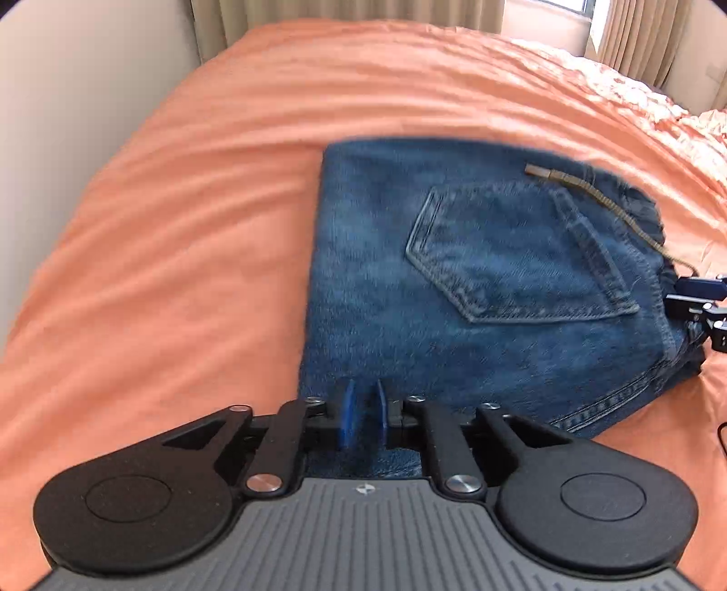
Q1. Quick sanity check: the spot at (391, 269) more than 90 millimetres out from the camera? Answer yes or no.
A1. yes

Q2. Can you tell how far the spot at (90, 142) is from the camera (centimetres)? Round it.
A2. 66 centimetres

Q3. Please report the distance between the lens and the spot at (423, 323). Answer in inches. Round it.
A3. 7 inches

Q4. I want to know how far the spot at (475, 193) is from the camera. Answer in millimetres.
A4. 219 millimetres

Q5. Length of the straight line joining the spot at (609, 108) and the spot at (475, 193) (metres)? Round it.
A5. 0.59 metres

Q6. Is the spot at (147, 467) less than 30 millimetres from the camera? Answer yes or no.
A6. no

